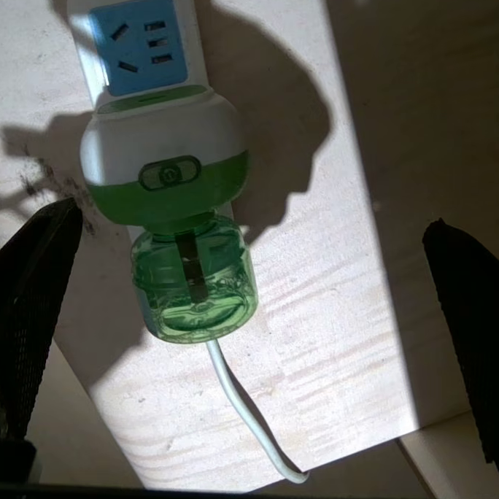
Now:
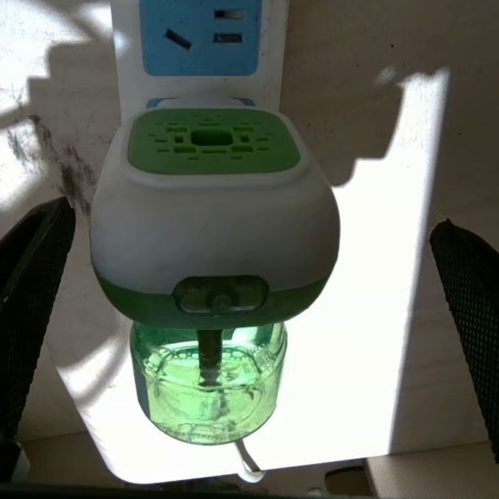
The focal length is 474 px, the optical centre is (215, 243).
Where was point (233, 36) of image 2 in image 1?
[164, 56]
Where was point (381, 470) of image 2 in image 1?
[415, 444]
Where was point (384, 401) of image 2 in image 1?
[393, 368]
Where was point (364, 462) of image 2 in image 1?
[397, 440]
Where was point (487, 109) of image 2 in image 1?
[379, 80]
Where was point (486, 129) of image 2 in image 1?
[384, 96]
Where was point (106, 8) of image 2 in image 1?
[77, 64]
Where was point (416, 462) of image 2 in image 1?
[447, 433]
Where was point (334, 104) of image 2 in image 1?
[260, 101]
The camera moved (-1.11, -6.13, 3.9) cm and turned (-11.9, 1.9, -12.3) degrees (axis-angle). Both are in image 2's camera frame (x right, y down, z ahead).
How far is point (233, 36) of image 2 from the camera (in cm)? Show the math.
In image 1: (164, 56)
Lens distortion: small
With the camera's turn undone = (164, 56) rotated by (11.9, -1.9, 12.3) degrees = (199, -80)
Shift in y = -80 - 36 = -116 px
Pixels from centre = -80 - 243 = -323 px
Depth = (focal length · move down - pixels from centre · move ahead) / shift = (474 · (-6.13) - (-323) · 3.9) / (-116) = (-2905.62 - (-1259.7)) / (-116) = -1645.92 / (-116) = 14.2 cm
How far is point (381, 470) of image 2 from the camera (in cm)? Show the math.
In image 1: (415, 444)
Lens distortion: small
With the camera's turn undone = (415, 444) rotated by (11.9, -1.9, 12.3) degrees = (350, 367)
Shift in y = 367 - 470 = -103 px
Pixels from centre = 367 - 243 = 124 px
Depth = (focal length · move down - pixels from centre · move ahead) / shift = (474 · (-6.13) - 124 · 3.9) / (-103) = (-2905.62 - 483.6) / (-103) = -3389.22 / (-103) = 32.9 cm
